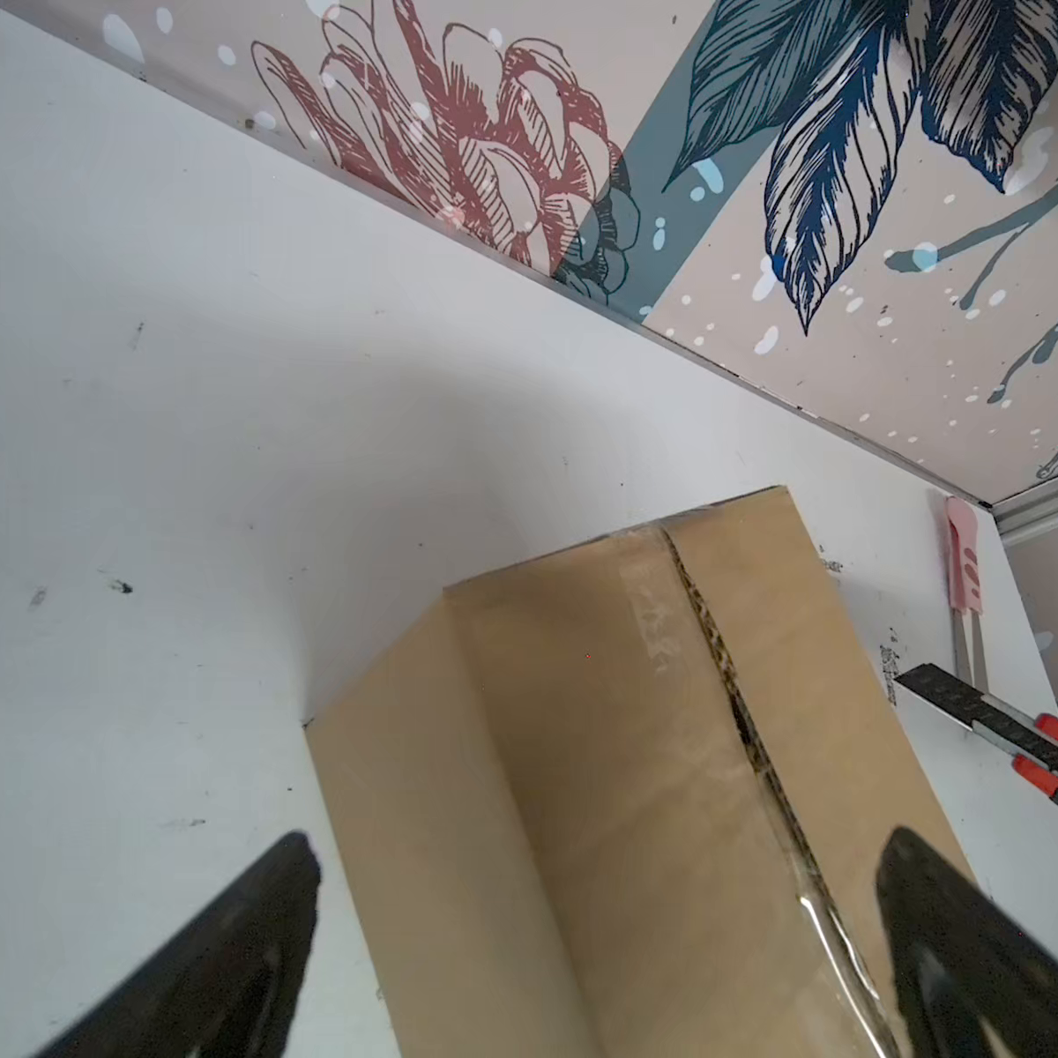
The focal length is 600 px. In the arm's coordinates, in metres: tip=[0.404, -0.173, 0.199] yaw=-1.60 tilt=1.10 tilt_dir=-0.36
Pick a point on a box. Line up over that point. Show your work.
Box: pixel (618, 769)
Where the gripper would land: (511, 866)
Error right in the picture ≈ 0.022 m
Error up in the picture ≈ 0.018 m
Picture right, in the arm's axes = (cos(yaw), sin(yaw)) = (cos(-1.60), sin(-1.60)) = (-0.029, -1.000)
Picture up, in the arm's axes = (-sin(yaw), cos(yaw)) = (1.000, -0.029)
Move = error right * picture right + error up * picture up = 0.022 * (-0.029, -1.000) + 0.018 * (1.000, -0.029) = (0.017, -0.023) m
Goal = tip + move = (0.404, -0.173) + (0.017, -0.023) = (0.421, -0.196) m
Distance to move = sqrt(0.017^2 + (-0.023)^2) = 0.029 m
Lined up before moving (within 0.02 m)? 0.029 >= 0.02, so no
